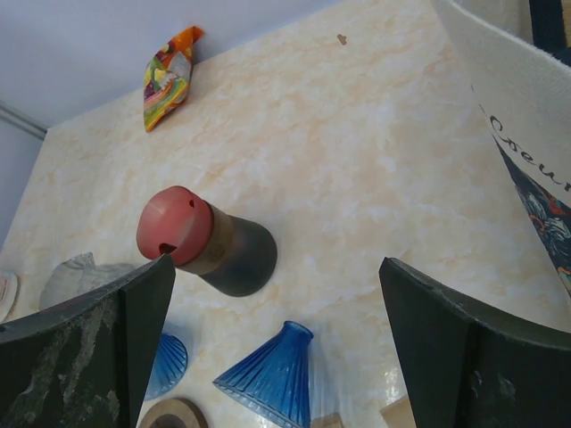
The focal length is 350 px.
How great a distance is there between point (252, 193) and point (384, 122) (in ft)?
0.600

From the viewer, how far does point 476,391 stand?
0.256 ft

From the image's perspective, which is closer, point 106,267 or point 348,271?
point 348,271

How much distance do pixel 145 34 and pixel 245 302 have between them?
512 millimetres

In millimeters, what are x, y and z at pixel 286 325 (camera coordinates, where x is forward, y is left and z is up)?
(335, -1, -104)

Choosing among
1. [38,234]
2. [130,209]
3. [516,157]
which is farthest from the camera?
[38,234]

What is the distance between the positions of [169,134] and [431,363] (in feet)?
1.899

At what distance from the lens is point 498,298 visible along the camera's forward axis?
28.4cm

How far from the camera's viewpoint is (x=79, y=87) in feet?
2.423

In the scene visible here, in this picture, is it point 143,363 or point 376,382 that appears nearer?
point 143,363

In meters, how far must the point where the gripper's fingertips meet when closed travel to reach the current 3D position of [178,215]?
0.208

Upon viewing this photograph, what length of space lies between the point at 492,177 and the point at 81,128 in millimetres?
799

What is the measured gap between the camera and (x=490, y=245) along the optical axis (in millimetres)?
301

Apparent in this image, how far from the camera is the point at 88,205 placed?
2.083 ft

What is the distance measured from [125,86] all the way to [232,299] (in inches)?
21.90

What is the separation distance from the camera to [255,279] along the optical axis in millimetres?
379

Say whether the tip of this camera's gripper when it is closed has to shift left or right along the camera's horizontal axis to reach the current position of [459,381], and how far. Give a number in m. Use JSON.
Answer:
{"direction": "right", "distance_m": 0.046}

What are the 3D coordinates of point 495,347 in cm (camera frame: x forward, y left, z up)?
(7.1, -4.3, -2.7)

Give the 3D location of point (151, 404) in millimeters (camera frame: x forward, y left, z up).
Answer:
(404, 157, -219)

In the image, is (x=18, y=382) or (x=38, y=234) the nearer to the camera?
(x=18, y=382)

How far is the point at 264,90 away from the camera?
0.520 metres

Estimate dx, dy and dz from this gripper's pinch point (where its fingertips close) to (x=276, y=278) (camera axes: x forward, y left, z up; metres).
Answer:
(0.242, 0.007, -0.049)

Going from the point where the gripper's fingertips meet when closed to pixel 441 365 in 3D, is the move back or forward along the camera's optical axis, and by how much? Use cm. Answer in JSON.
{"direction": "back", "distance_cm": 5.4}

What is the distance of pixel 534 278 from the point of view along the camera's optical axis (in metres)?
0.277

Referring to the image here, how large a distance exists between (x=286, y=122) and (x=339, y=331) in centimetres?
27.9

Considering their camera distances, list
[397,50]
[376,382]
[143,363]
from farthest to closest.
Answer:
[397,50], [376,382], [143,363]

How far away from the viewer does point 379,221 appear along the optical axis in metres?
0.358
